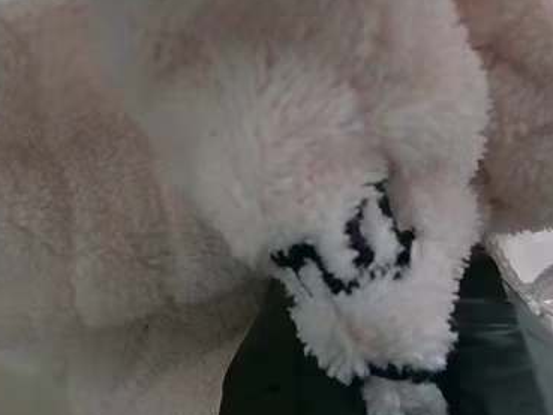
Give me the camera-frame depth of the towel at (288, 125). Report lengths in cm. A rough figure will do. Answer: 5cm.
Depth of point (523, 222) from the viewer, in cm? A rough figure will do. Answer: Approximately 7cm.
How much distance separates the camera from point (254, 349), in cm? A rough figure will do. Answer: It's roughly 6cm from the lens.
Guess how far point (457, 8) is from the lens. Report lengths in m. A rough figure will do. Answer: 0.06m, roughly.
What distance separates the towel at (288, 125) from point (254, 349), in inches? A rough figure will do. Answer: 1in
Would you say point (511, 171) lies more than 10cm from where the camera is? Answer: no
